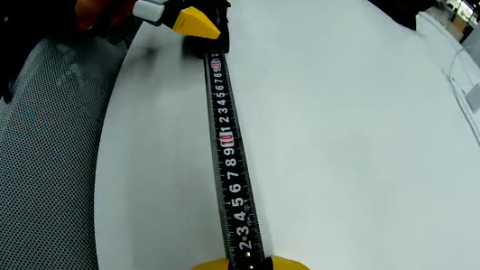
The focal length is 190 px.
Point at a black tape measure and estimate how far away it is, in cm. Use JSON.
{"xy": [239, 221], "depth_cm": 11.5}
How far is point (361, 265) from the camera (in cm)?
12.1
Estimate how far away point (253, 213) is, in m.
0.118
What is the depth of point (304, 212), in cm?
14.1
